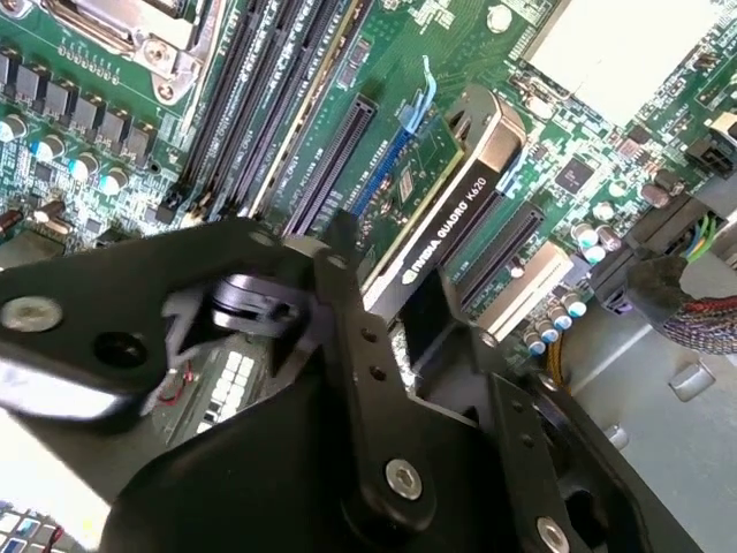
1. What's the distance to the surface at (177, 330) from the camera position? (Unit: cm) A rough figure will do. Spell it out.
nine centimetres
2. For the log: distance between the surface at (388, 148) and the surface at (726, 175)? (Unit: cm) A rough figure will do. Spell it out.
thirteen centimetres
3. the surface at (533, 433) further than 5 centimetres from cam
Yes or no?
yes
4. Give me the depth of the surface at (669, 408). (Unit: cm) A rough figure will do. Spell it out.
sixteen centimetres
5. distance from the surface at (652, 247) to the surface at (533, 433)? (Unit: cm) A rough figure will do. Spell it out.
thirteen centimetres
